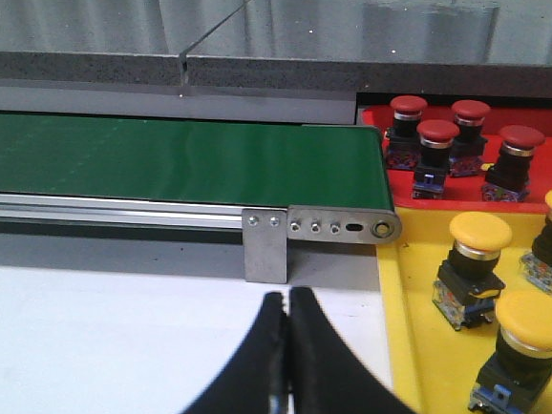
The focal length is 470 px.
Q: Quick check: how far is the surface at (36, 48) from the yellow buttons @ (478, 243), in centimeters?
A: 60.4 centimeters
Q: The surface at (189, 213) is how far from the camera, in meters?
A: 0.349 meters
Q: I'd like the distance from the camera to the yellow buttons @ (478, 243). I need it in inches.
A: 11.3 inches
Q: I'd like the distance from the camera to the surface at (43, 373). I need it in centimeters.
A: 30.4 centimeters
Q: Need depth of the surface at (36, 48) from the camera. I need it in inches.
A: 24.7 inches
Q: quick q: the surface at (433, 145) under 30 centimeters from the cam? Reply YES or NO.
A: NO
